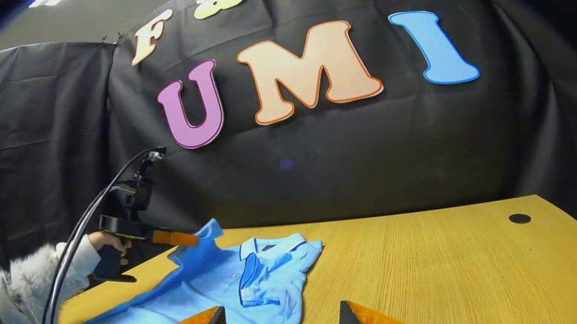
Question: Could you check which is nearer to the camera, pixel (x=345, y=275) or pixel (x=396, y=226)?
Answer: pixel (x=345, y=275)

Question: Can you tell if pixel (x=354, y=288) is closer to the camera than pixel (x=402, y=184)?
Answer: Yep

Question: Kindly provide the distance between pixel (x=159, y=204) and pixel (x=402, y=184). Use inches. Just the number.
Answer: 35.0

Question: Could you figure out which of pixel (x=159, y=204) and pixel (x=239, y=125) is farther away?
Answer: pixel (x=159, y=204)

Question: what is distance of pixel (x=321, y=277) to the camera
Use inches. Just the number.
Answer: 14.0

